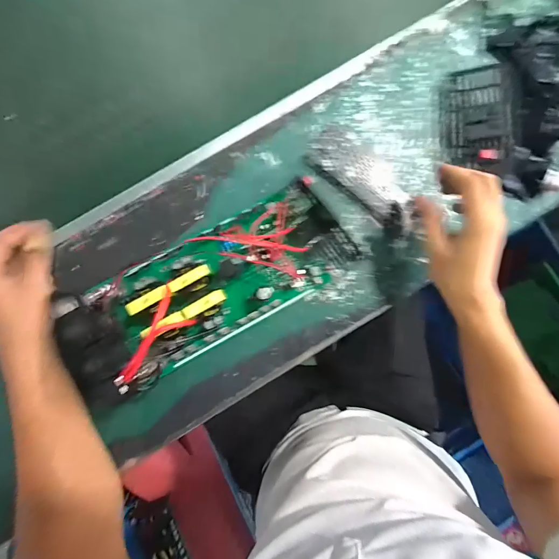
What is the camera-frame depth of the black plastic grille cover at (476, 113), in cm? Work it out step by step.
Edge pixels: (496, 63), (499, 175)
Physical size across the line of sight ≈ 13.6 cm
Size in pixels = √((499 − 496)² + (175 − 63)²) = 112 px
Focal length ≈ 310 px
Distance = focal length × physical size ÷ size in pixels = 310 × 13.6 ÷ 112 = 37.6 cm
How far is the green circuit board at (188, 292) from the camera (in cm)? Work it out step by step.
Edge pixels: (64, 365), (337, 216)
Physical size across the line of sight ≈ 34.7 cm
Size in pixels = √((337 − 64)² + (365 − 216)²) = 311 px
Distance = focal length × physical size ÷ size in pixels = 310 × 34.7 ÷ 311 = 34.6 cm
